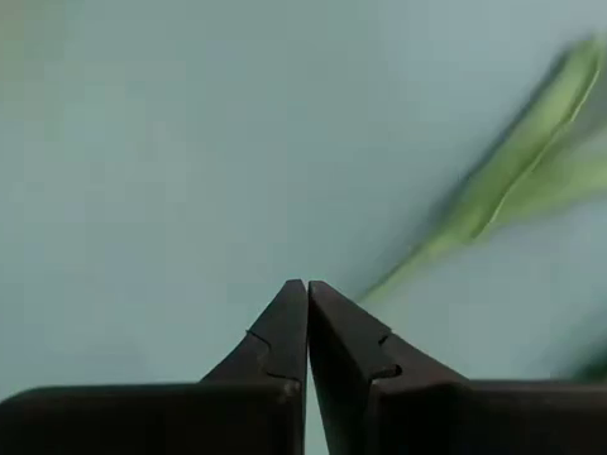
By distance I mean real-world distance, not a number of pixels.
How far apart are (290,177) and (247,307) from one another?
0.188ft

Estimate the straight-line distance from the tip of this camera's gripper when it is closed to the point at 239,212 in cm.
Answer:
7.1

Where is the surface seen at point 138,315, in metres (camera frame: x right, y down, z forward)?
(-0.071, 0.038, 0.172)

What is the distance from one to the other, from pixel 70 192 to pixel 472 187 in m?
0.167

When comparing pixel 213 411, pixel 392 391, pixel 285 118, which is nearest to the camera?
pixel 213 411

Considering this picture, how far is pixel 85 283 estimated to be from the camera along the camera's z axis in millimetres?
171

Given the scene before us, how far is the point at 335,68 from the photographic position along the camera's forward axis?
0.545ft

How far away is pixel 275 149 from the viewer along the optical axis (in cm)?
16.8

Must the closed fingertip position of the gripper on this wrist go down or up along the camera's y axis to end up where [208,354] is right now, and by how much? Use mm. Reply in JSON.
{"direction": "down", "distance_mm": 36}

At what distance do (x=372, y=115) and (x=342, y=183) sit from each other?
0.030 metres

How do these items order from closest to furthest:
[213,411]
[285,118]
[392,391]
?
[213,411]
[392,391]
[285,118]

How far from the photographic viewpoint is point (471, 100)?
16.7cm

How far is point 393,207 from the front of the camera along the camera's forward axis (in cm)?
16.9

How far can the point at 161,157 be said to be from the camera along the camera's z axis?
16.7 cm

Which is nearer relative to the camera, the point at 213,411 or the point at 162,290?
the point at 213,411

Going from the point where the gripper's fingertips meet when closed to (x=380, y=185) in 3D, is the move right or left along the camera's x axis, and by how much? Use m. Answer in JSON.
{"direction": "right", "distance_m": 0.028}

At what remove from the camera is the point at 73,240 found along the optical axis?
0.555ft

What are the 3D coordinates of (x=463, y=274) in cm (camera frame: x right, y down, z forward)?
(6.5, 1.9, 17.1)

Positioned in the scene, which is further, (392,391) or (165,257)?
(165,257)

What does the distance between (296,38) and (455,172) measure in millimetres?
84

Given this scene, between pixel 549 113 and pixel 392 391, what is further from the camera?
pixel 549 113

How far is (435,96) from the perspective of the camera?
167mm

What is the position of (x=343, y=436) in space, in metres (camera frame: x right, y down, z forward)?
(0.007, 0.037, 0.074)

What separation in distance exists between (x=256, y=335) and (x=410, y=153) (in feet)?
0.390

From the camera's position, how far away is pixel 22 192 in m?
0.168

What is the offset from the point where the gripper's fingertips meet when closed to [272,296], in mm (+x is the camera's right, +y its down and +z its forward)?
(-16, 11, 62)

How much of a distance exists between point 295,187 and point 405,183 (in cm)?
4.4
